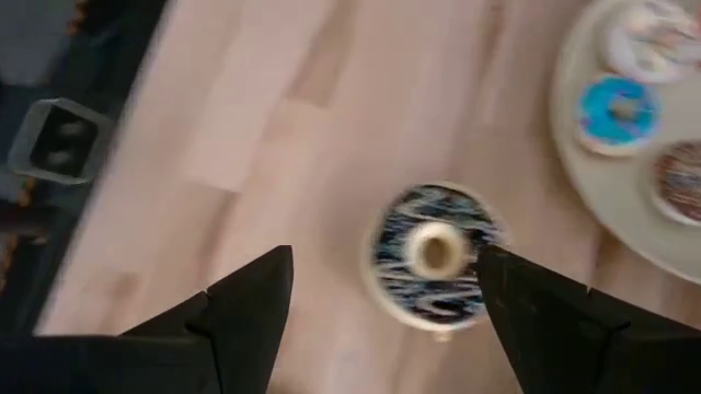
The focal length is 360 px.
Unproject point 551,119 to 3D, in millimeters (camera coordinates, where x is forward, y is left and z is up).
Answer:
(230, -127, 51)

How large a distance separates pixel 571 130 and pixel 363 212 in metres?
0.137

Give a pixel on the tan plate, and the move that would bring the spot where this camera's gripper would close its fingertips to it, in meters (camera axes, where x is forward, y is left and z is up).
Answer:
(646,208), offset (0.103, -0.164, 0.012)

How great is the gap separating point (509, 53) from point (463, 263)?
150 millimetres

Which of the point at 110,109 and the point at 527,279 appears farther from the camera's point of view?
the point at 110,109

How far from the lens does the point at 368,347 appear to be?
213 mm

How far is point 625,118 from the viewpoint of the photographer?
21.0 cm

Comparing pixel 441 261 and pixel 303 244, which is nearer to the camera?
pixel 441 261

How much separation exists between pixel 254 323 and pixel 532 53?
249 millimetres

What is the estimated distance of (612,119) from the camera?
0.210m

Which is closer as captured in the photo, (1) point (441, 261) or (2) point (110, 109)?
(1) point (441, 261)

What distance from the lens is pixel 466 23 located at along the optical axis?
246 mm

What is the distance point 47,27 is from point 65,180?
0.092 metres

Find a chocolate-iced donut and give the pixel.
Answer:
[432,257]

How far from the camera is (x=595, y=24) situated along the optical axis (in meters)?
0.219

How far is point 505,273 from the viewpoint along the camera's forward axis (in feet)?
0.291

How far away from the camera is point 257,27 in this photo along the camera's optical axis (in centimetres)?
25.1

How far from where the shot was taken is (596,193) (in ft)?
0.684

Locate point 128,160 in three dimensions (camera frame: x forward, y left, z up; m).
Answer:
(0.238, 0.153, 0.025)
